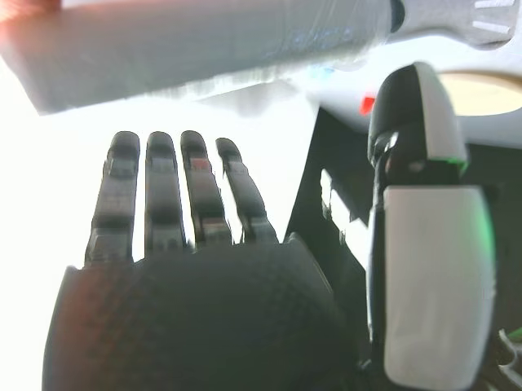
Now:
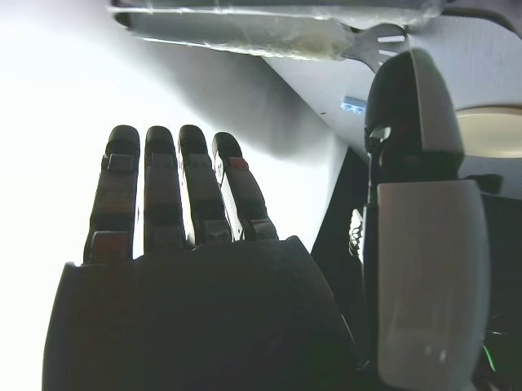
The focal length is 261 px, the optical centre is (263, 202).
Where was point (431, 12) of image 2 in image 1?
[380, 46]
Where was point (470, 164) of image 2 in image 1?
hidden
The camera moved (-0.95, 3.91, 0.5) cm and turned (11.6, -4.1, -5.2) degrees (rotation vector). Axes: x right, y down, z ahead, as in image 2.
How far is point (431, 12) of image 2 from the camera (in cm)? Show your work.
Same point in image 1: (380, 46)
Lens distortion: too large to triangulate
Estimated depth ≈ 9.5 cm
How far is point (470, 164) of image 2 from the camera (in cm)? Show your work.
Same point in image 1: hidden, so can't triangulate
Estimated depth ≈ 45.3 cm
